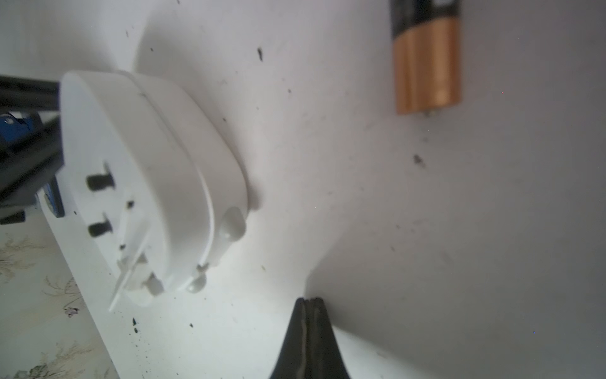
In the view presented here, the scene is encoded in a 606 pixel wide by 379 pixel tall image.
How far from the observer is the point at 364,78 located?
64 millimetres

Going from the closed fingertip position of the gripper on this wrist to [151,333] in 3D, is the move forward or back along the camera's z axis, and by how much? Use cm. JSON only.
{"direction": "forward", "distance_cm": 14.1}

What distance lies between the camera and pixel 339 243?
83mm

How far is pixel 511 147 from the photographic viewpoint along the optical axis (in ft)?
0.170

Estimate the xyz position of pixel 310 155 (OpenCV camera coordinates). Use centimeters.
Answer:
(0.2, -1.1, 8.0)

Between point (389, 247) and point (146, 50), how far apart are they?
0.149 meters

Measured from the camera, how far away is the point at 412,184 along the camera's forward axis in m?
0.065

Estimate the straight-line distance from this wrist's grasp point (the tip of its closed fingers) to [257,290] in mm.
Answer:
35

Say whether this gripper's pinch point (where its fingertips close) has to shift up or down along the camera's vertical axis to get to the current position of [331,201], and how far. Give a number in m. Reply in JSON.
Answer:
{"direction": "up", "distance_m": 0.046}

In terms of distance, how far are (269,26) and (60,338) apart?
0.711 meters

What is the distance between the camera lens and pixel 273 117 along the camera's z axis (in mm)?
82

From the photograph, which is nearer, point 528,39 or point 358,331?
point 528,39

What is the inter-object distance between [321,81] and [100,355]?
71.8 centimetres

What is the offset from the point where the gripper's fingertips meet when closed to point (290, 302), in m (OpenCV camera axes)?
(-0.008, 0.003, 0.011)

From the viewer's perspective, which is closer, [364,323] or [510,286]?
[510,286]

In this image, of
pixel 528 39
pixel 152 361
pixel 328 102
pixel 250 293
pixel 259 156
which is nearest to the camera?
pixel 528 39

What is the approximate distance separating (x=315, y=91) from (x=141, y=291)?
119 mm

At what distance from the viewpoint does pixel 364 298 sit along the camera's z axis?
8.4 cm

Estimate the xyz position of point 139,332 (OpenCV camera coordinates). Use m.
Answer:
(-0.203, 0.165, 0.260)

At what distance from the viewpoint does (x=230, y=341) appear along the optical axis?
0.146m

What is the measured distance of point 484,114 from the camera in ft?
0.174

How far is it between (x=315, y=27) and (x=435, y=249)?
0.249 feet

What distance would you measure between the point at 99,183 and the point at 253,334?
109 mm

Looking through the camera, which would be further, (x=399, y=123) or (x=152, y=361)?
(x=152, y=361)

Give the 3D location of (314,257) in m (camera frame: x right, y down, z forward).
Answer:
(0.004, 0.028, 0.092)

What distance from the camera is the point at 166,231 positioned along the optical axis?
7.4 centimetres

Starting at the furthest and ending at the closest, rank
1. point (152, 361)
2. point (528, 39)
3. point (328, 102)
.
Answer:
1. point (152, 361)
2. point (328, 102)
3. point (528, 39)
